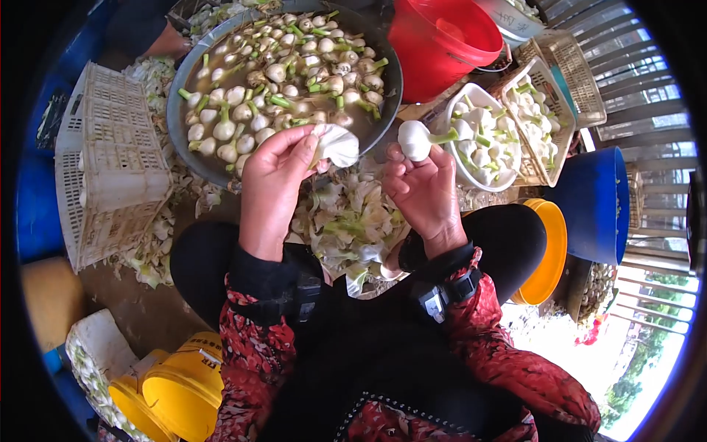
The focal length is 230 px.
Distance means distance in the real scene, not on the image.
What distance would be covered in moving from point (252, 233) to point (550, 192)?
1.18 meters

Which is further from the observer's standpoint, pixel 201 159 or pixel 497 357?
pixel 201 159

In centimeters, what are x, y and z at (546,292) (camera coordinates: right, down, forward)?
(56.0, 20.8, 48.2)

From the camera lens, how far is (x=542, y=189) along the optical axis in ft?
2.77

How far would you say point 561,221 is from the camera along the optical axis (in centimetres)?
47.8

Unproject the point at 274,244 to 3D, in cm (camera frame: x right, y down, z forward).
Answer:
(-8.5, 2.1, 21.3)

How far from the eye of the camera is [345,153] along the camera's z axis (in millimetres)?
241

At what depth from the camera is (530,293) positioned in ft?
1.67

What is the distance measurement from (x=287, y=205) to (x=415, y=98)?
651 mm

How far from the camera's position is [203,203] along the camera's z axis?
57.6 cm

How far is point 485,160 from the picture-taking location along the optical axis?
0.49 m

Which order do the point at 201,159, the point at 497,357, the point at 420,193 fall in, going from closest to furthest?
1. the point at 497,357
2. the point at 420,193
3. the point at 201,159

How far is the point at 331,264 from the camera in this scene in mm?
626

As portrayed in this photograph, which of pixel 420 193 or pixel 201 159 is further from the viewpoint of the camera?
pixel 201 159

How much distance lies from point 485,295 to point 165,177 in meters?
0.75

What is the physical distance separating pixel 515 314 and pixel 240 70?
1.44 m

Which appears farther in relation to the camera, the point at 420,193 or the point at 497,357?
the point at 420,193

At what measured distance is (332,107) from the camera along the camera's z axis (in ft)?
1.62

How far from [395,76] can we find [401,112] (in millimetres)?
189

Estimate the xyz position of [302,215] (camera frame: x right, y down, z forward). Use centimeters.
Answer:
(-14.7, -2.0, 56.6)

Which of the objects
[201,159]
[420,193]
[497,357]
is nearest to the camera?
[497,357]

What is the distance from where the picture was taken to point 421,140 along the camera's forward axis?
230 mm

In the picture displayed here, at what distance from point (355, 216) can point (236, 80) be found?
492mm
